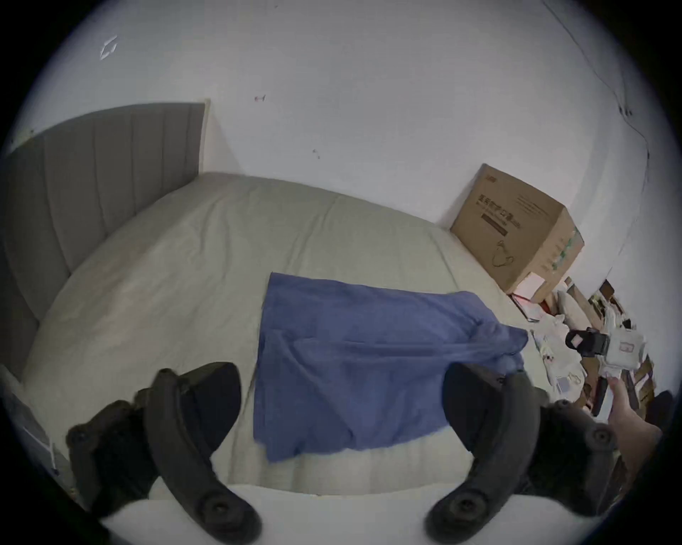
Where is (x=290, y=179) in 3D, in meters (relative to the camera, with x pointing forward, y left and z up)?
(0.929, 0.255, 0.478)

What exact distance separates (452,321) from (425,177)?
2.817 feet

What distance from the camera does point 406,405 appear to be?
25.9 cm

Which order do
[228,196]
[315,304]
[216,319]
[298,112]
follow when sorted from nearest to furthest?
[216,319]
[315,304]
[228,196]
[298,112]

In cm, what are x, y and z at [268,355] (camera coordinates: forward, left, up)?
(26.7, 10.6, -12.0)

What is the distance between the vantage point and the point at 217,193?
2.067 feet

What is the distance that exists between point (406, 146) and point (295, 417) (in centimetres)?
112.0

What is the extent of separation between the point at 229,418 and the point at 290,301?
29.5 centimetres

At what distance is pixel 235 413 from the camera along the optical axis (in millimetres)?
73

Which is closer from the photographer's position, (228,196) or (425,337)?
(425,337)

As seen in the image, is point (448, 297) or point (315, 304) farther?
point (448, 297)

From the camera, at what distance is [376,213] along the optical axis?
89.2 centimetres

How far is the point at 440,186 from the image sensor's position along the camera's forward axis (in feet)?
3.30

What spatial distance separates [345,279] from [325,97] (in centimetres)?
84.5

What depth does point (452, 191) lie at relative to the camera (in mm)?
1029

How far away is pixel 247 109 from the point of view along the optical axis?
668 mm

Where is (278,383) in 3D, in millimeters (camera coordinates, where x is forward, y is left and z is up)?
(240, 85, -149)

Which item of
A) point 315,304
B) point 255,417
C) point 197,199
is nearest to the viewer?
point 255,417

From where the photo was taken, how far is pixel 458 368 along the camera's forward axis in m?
0.08

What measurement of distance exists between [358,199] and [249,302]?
32.80 inches

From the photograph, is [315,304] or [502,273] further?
[502,273]

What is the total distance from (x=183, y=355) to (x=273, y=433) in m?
0.17

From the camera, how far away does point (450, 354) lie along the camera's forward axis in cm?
35.9
